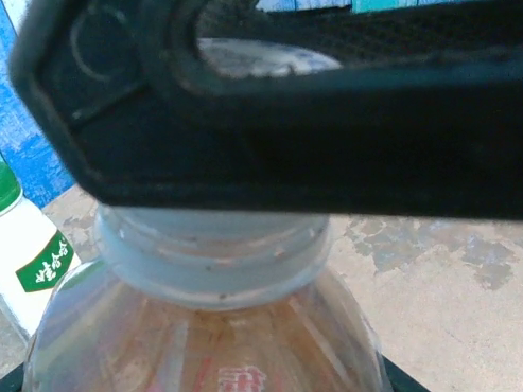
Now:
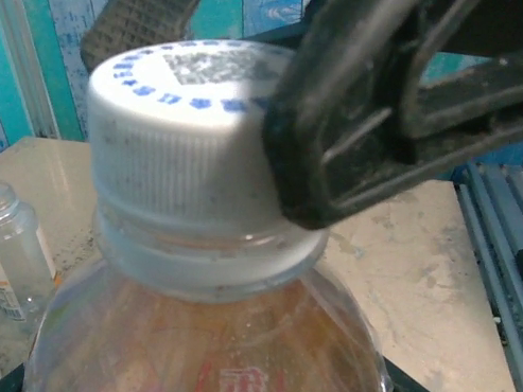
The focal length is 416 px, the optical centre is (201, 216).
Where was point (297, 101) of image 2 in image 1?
moved
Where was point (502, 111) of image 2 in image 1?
moved
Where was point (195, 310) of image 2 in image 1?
moved
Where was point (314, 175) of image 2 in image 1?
moved
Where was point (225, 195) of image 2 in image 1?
moved
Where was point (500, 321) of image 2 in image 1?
out of view
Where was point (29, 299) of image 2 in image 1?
hidden
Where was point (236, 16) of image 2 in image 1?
out of view
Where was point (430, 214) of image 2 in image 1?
out of view
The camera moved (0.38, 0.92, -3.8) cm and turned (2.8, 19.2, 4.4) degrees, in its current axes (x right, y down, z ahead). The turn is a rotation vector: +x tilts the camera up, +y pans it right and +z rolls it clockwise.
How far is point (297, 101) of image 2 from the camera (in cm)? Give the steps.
In image 1: it moved, so can't triangulate
Depth: about 4.3 cm
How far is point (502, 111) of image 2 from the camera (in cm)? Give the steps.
In image 1: it moved, so can't triangulate
Depth: about 6.1 cm
